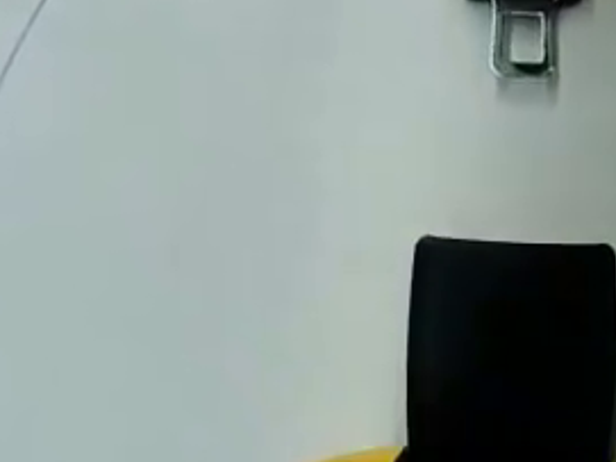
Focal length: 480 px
The range from the camera to pixel (x=296, y=299) is 0.16 meters.
The nearer to the camera, of pixel (x=162, y=44) and pixel (x=503, y=192), is pixel (x=503, y=192).
The depth at pixel (x=139, y=167) is 0.20 meters.
Along the camera's viewing axis, pixel (x=442, y=271) is 0.11 meters out.
The segment joining pixel (x=260, y=130) and pixel (x=442, y=271) has a length of 0.10 meters.
The estimated distance from pixel (x=139, y=167) to pixel (x=296, y=299) is 0.10 meters.
From pixel (x=162, y=44) to pixel (x=112, y=151) it is 0.06 meters.
